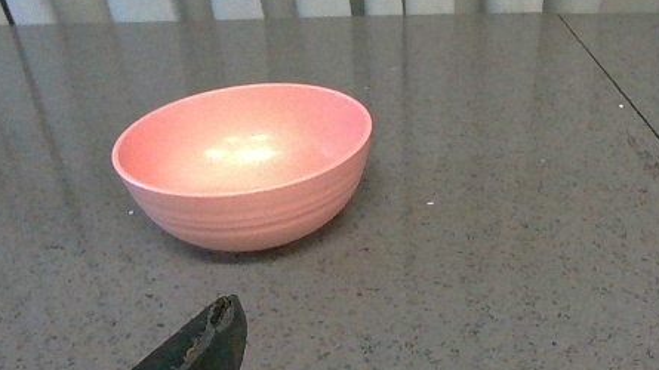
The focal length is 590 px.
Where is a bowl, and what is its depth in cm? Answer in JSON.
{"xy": [248, 167], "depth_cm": 37.8}
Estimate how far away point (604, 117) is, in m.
0.459
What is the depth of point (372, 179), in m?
0.382
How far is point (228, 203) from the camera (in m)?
0.264
